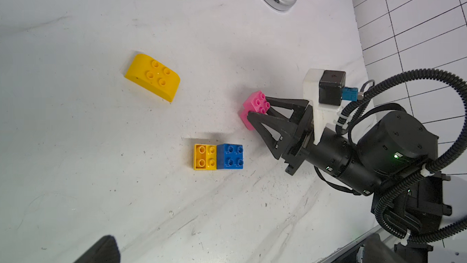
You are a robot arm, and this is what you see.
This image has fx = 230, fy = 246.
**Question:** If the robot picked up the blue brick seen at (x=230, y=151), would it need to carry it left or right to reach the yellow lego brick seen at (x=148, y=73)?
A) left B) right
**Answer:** A) left

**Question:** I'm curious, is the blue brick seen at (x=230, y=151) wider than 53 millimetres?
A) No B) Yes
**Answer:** A) No

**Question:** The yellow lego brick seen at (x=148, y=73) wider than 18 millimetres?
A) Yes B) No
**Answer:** A) Yes

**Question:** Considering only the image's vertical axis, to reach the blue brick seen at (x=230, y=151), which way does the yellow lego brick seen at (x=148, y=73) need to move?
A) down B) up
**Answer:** A) down

